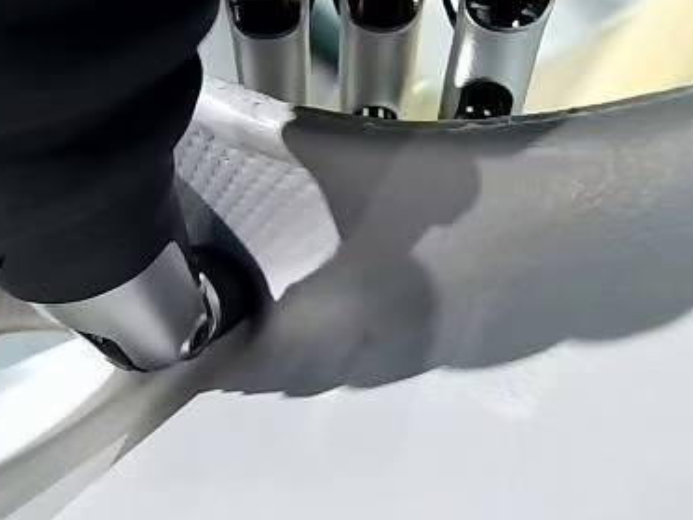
pixel 572,472 depth from viewpoint ... 3.1 in
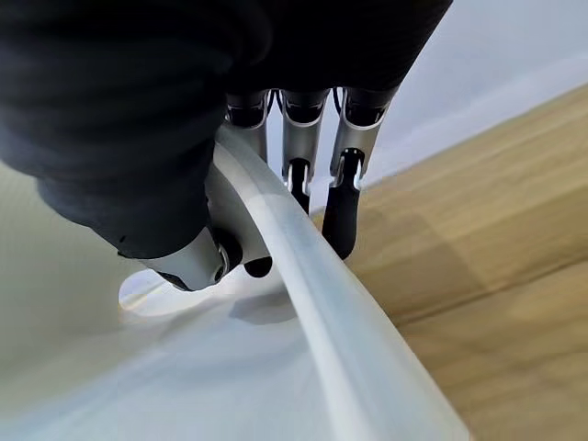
pixel 537,141 depth from viewpoint ... 7.0 in
